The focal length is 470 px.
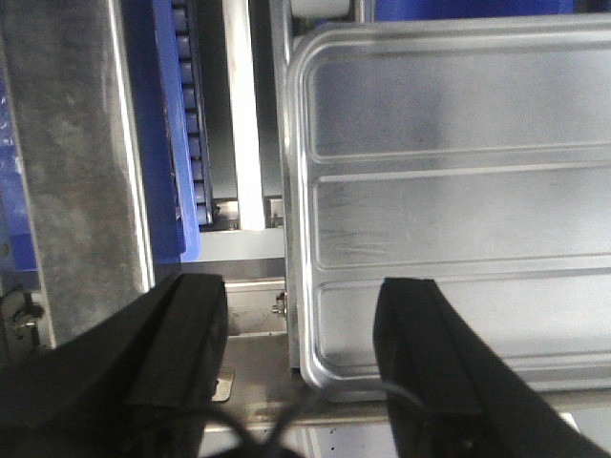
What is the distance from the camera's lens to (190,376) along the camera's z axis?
0.079m

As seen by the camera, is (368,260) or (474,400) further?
(368,260)

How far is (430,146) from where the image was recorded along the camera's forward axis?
0.170 metres

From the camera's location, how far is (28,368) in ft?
0.236

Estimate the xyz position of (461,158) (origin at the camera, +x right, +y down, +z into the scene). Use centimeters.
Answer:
(6.1, -1.8, 17.2)

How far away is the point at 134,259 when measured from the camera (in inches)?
6.75

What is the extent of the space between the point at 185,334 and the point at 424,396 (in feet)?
0.146

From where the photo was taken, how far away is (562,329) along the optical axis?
18.7 cm

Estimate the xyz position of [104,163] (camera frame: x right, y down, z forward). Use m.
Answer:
(-0.067, -0.015, 0.165)

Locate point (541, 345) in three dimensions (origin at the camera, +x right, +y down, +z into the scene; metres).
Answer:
(0.098, 0.055, 0.187)

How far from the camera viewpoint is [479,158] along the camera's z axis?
0.564 ft

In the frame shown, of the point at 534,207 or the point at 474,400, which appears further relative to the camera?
the point at 534,207

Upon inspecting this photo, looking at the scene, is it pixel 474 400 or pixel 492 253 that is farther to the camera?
pixel 492 253

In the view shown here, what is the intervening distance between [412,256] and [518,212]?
0.139 ft

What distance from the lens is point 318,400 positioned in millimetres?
185

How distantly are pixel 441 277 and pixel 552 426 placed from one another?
12.0 centimetres

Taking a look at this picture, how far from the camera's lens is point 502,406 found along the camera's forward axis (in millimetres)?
68

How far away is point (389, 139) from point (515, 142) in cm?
4.5

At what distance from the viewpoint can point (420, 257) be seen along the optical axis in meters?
0.180

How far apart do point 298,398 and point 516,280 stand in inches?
3.81

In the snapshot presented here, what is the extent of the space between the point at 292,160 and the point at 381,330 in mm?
81
